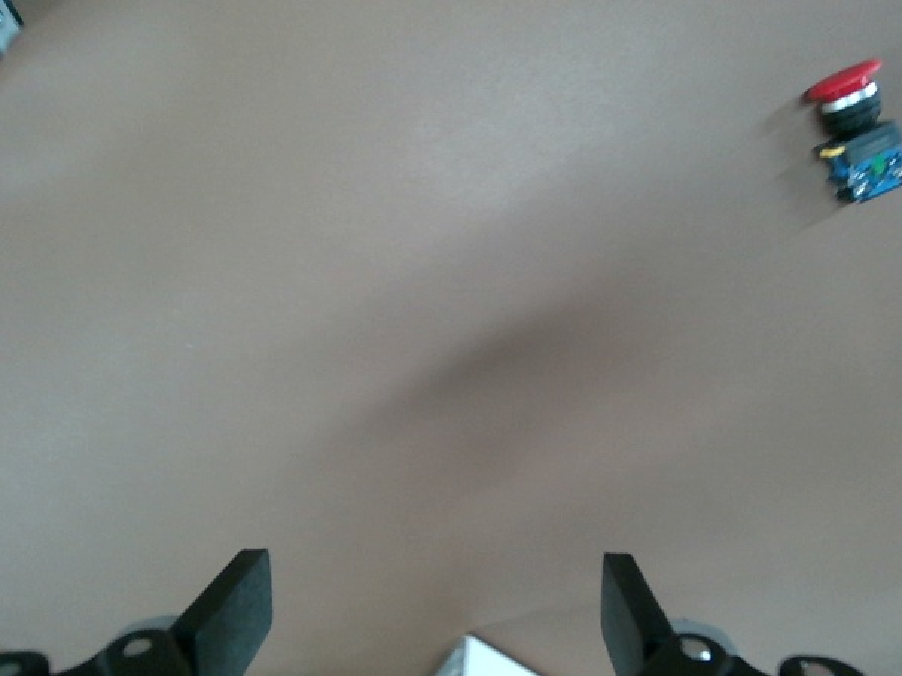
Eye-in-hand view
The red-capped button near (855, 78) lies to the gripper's right.
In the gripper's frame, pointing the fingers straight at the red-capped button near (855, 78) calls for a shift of 23.6 cm right and 20.6 cm up.
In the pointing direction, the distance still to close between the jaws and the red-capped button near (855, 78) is 19.9 cm.
